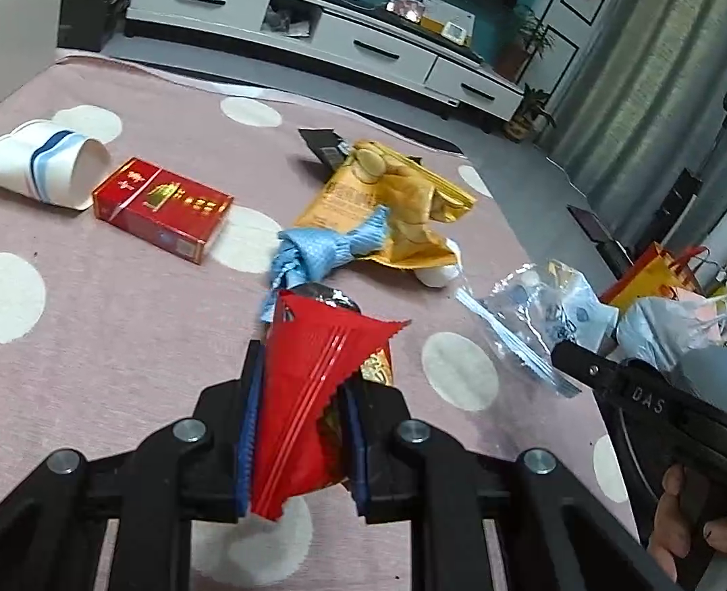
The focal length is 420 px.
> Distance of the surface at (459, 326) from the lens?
0.342 metres
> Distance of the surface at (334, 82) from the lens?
1.761 metres
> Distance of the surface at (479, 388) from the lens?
0.307 metres
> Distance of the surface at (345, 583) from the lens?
0.178 metres
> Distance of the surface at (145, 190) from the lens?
0.255 metres
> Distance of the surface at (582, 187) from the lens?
2.360 metres
